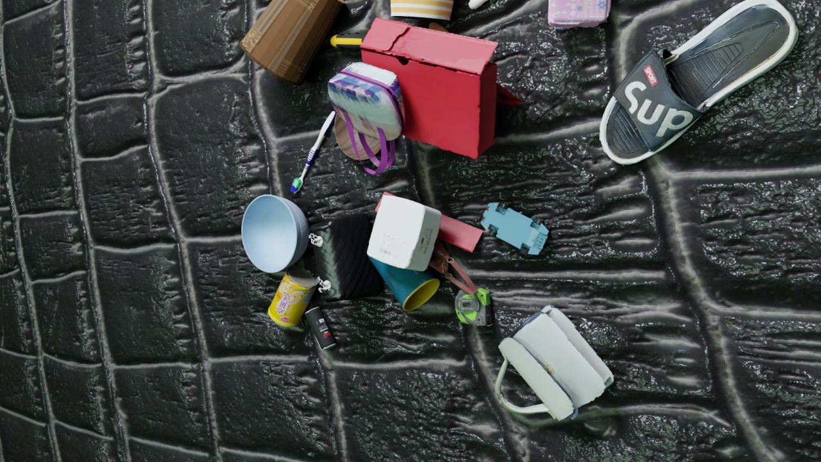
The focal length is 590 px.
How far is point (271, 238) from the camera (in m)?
1.120
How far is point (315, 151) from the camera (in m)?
1.126
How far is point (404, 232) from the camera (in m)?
0.912
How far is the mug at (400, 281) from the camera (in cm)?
101.4
